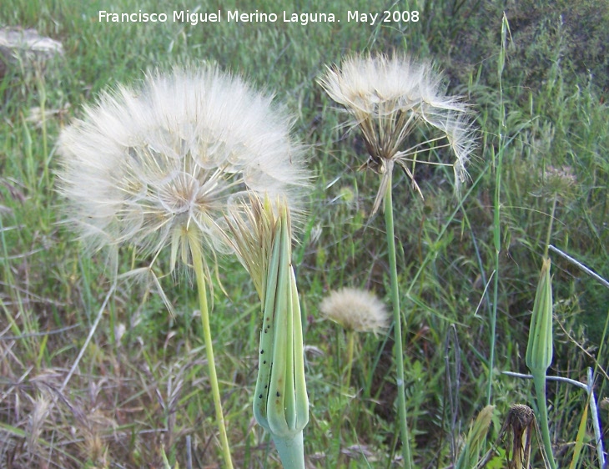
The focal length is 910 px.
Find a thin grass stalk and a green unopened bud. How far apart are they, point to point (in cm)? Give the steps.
Thin grass stalk: pixel (496, 212), depth: about 57.2 cm
Green unopened bud: pixel (541, 325), depth: about 49.2 cm
Gap across the image: about 6.3 cm
Depth gap = 57.2 - 49.2 = 8.0 cm
Straight-line distance = sqrt(gap across the image^2 + depth gap^2) = sqrt(6.3^2 + 8.0^2) = 10.2 cm
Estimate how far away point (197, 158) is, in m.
0.56
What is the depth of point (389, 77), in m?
0.60
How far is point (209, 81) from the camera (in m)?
0.59
